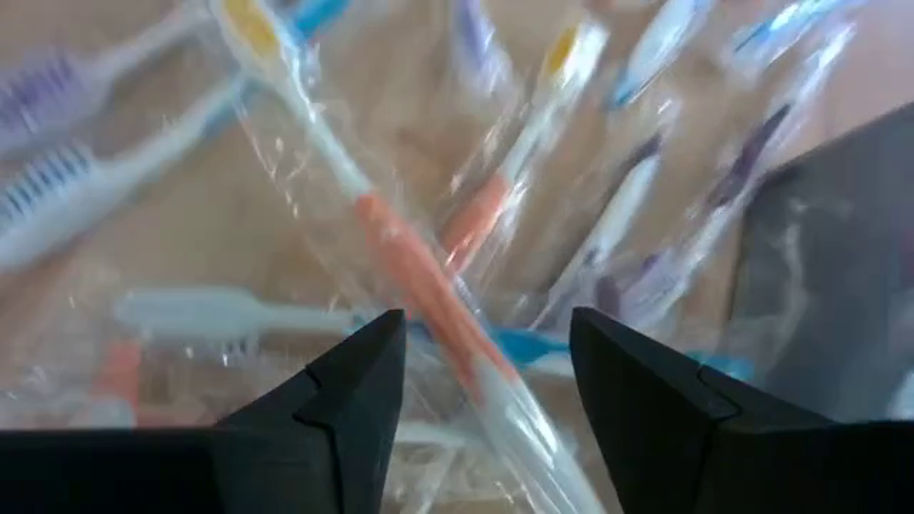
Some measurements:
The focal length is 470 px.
How far forward until the jaws are level with the orange-handled toothbrush at 414,279?
About 0.012 m
Measure the sideways offset of the orange-handled toothbrush at 414,279 from the jaws.
Left 0.021 m
